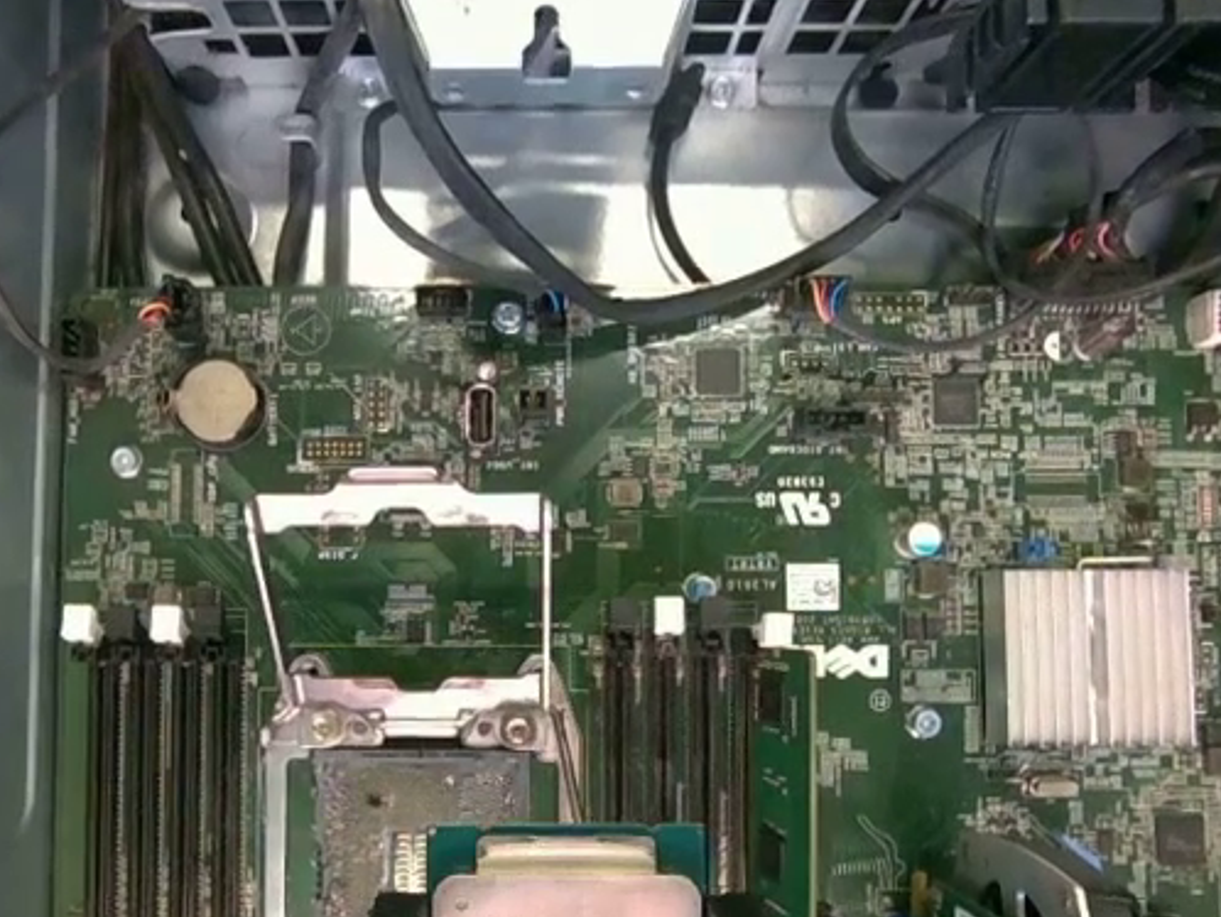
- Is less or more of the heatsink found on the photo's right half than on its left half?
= more
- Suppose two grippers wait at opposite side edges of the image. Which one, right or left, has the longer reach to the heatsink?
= left
